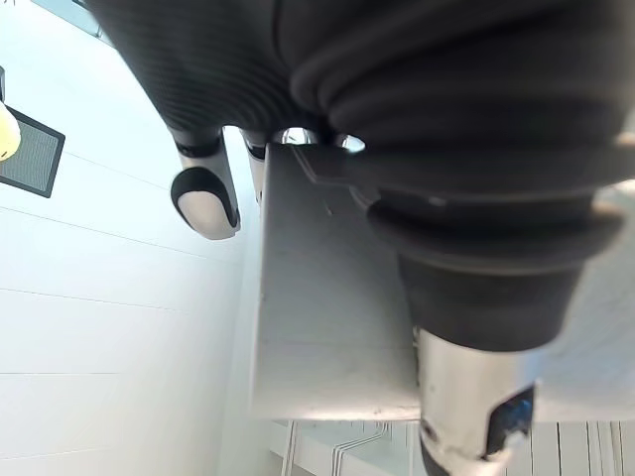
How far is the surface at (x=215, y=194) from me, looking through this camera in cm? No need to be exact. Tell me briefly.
Roughly 11 centimetres from the viewpoint.
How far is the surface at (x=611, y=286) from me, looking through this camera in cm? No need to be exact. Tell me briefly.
Roughly 8 centimetres from the viewpoint.
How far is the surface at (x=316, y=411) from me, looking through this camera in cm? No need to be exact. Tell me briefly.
Roughly 8 centimetres from the viewpoint.
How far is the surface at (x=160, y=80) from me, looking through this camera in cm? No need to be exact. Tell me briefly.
Roughly 8 centimetres from the viewpoint.
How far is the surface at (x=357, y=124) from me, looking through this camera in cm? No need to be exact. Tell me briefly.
Roughly 6 centimetres from the viewpoint.
